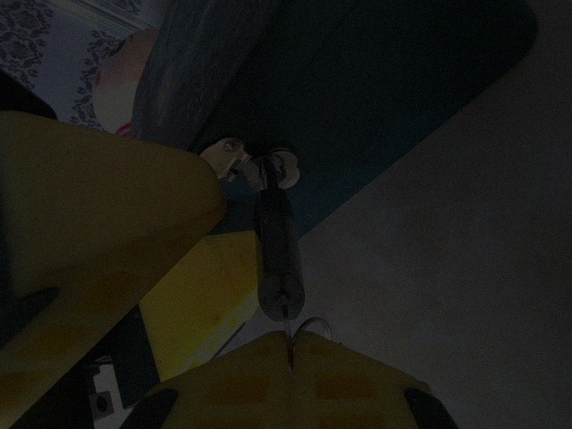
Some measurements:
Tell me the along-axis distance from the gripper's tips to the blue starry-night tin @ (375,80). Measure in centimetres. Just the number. 3.9
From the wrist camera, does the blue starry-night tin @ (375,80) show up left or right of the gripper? right
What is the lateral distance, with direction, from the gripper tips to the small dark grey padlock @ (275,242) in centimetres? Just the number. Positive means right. -0.3
